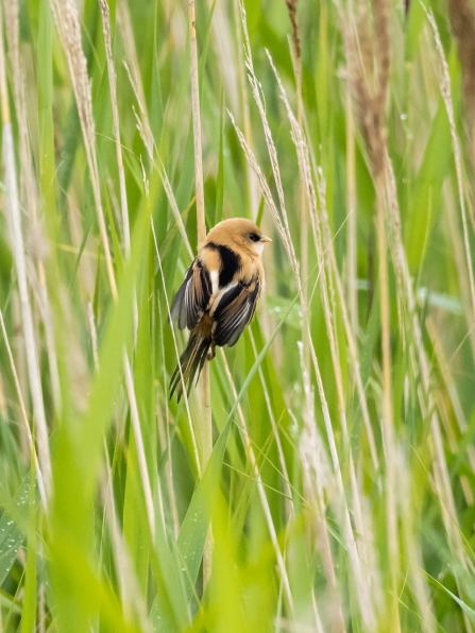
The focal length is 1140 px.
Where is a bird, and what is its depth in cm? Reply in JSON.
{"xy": [217, 294], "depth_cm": 65.2}
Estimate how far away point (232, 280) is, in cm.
66.4
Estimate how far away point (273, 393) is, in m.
0.591
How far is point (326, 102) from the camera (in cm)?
61.3
